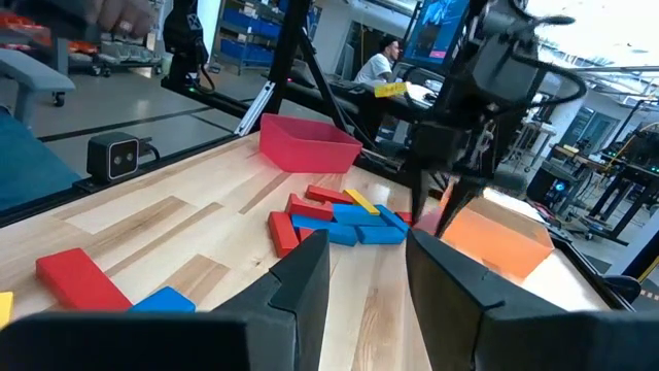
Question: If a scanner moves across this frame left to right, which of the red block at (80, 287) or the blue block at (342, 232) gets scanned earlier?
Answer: the red block

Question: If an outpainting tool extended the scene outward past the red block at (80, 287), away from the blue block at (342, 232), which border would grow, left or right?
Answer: left

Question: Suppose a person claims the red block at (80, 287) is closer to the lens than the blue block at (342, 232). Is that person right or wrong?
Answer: right

